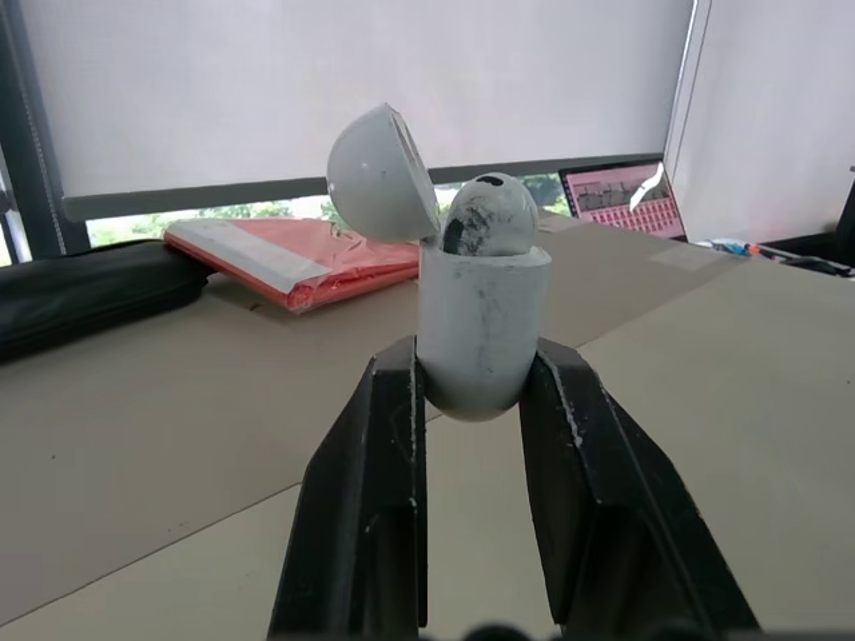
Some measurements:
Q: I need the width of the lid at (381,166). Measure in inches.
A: 0.6 in
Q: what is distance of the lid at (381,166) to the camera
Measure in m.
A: 0.078 m
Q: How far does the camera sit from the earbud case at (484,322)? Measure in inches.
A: 3.1 in
